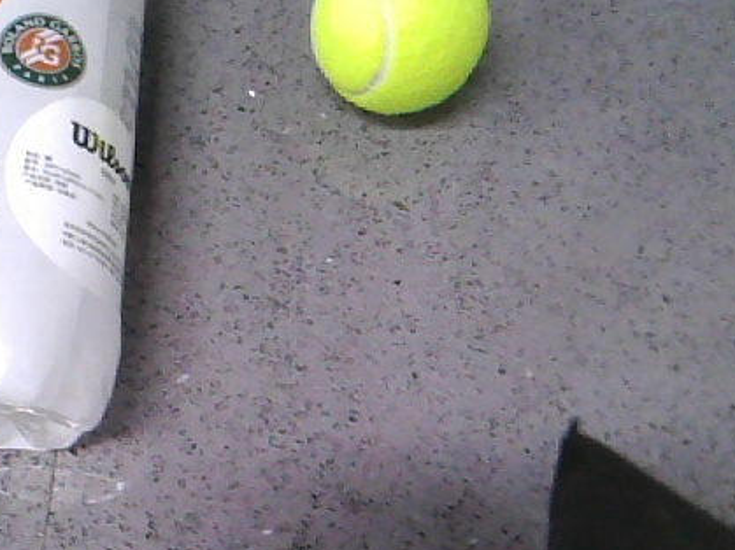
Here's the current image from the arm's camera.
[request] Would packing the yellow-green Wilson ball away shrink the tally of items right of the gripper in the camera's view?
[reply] yes
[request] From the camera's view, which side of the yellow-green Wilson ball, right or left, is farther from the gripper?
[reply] right
